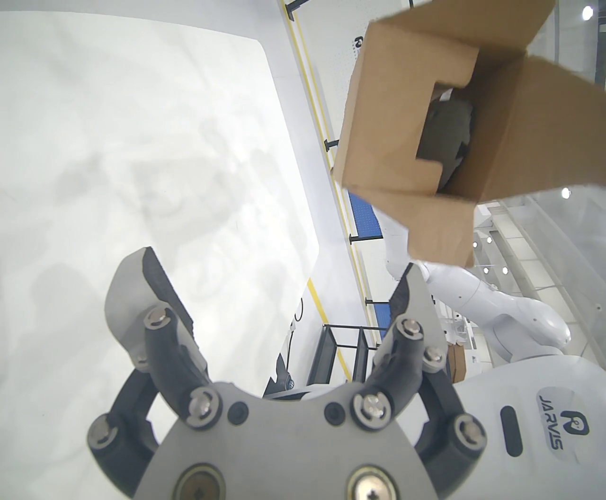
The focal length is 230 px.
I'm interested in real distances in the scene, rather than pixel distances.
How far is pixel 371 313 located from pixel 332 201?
2108 mm

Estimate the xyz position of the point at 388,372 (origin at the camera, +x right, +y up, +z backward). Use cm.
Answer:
(3.0, -3.6, -6.7)

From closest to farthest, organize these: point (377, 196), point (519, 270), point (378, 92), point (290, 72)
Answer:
point (378, 92), point (377, 196), point (290, 72), point (519, 270)

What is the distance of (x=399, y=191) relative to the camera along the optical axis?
127 millimetres

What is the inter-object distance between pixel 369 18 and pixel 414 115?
2.903 m

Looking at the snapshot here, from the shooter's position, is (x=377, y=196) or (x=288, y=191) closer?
(x=377, y=196)

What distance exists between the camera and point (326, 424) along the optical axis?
0.055 meters

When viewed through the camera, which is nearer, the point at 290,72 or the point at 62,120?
the point at 62,120

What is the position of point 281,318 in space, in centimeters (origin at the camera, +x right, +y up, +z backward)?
(-1.8, -15.1, -53.1)

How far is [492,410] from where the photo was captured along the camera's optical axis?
32.2 cm

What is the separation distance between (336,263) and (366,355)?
112.2 cm

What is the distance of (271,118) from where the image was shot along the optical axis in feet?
1.740

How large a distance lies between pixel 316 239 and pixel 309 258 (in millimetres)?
90

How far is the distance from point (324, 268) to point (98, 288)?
7.670ft

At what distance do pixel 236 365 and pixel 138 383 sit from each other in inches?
13.32

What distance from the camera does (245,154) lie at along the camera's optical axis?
0.432 meters

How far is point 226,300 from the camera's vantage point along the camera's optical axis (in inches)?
14.37

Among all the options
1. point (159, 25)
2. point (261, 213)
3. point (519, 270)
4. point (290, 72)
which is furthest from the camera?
point (519, 270)

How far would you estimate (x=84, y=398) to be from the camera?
185 millimetres

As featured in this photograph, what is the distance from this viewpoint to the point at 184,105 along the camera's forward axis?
0.307 m

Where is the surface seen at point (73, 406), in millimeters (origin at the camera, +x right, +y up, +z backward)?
(-186, -132, -177)

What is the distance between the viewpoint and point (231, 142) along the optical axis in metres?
0.393
